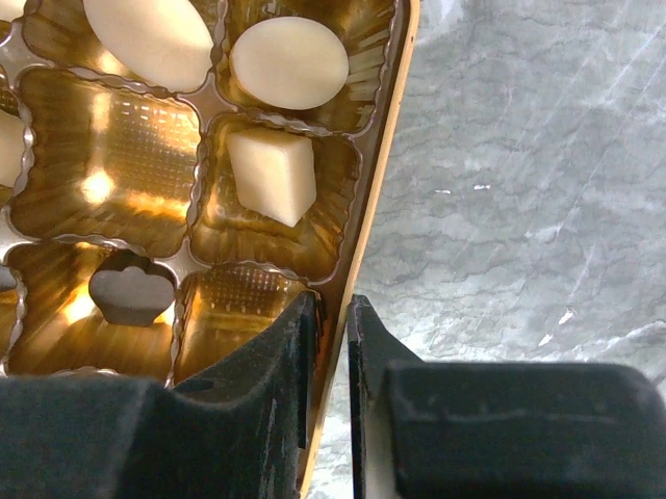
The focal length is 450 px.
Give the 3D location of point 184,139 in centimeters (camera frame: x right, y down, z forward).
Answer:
(-5.1, -3.8, 15.7)

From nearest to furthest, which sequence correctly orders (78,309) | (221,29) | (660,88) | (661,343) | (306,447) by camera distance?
(306,447), (221,29), (78,309), (660,88), (661,343)

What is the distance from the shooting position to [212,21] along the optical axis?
0.138 metres

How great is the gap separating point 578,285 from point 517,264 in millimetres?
34

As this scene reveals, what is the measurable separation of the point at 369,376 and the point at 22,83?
13.7 cm

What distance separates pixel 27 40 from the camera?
0.451 ft

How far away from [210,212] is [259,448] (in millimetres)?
106

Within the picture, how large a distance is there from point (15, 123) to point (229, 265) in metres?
0.080

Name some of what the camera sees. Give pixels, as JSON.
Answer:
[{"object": "gold box", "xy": [381, 157]}]

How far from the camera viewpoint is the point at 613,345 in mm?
219

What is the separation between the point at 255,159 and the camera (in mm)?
142

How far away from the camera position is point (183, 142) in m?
0.157

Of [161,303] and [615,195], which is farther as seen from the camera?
[615,195]

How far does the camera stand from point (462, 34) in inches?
6.62

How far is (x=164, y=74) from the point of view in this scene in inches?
5.48

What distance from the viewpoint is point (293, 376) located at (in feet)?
0.312

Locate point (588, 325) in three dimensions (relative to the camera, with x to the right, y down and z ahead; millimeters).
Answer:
(124, 37, 214)
